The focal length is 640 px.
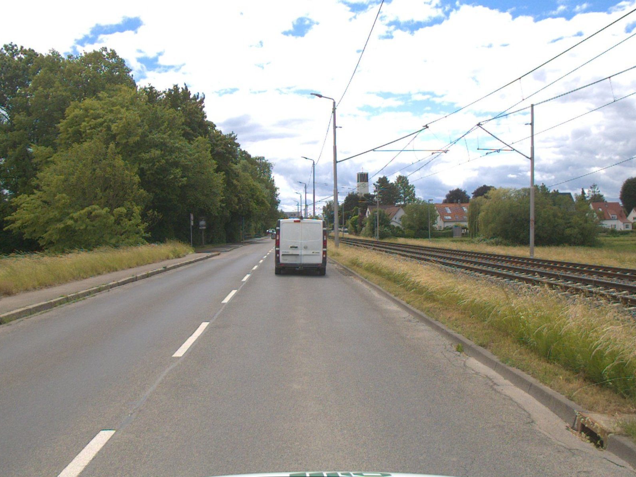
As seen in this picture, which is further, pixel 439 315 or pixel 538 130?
pixel 538 130

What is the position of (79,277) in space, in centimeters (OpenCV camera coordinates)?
(-772, 119, 2066)

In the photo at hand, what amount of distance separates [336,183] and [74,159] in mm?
19900

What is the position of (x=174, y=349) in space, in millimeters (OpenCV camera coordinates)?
(-1871, 1372, 8338)

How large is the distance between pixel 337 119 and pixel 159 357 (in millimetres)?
30677

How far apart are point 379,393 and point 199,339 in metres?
3.71

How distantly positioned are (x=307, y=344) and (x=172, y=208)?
152 feet

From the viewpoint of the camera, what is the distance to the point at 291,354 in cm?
821

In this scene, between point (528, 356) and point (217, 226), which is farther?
point (217, 226)

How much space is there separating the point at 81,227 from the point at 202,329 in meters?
34.2

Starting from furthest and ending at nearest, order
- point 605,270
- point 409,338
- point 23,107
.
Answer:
point 23,107, point 605,270, point 409,338

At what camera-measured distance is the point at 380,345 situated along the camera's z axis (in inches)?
347

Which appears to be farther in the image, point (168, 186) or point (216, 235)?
point (216, 235)

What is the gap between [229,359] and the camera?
7.81 meters

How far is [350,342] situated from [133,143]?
143ft

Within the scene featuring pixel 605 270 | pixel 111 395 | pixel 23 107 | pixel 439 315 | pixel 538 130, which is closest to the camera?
pixel 111 395

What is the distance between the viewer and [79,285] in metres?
18.0

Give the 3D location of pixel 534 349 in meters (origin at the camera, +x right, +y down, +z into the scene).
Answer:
(2.59, 1.26, 7.74)

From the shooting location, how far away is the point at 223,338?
30.2 ft

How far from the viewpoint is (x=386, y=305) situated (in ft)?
45.0

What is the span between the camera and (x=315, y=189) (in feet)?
228

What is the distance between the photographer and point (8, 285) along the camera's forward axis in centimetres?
1545

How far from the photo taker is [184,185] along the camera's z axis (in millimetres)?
53457
